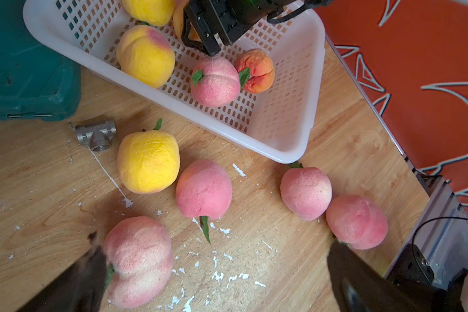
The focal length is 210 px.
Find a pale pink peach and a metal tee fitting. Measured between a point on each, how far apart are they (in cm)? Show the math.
Pale pink peach: at (138, 260), depth ~ 21.8 cm
Metal tee fitting: at (97, 136), depth ~ 28.4 cm
Offset across the image ~ 14.1 cm
Depth offset = 28.4 - 21.8 = 6.6 cm
Straight-line distance = sqrt(offset across the image**2 + depth offset**2) = sqrt(14.1**2 + 6.6**2) = 15.6 cm
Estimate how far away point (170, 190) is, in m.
0.317
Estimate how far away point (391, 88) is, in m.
0.526
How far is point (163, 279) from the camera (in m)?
0.232
